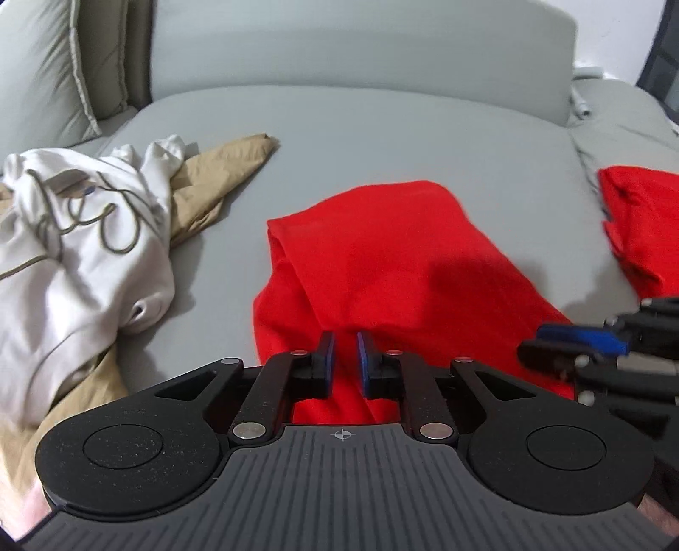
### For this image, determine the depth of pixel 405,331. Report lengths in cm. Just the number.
18.3

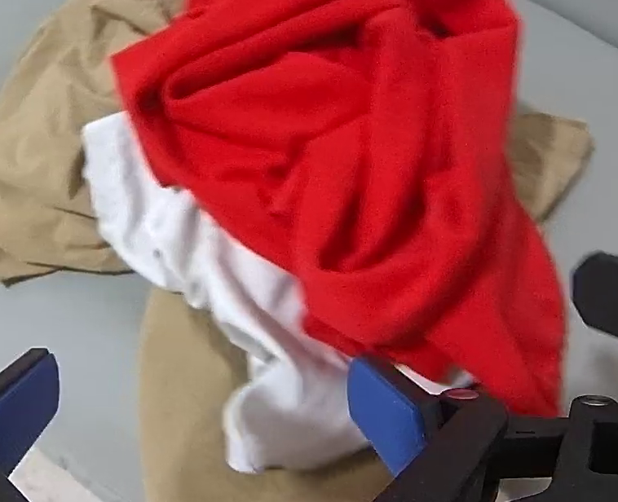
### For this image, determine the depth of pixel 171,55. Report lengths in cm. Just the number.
28.4

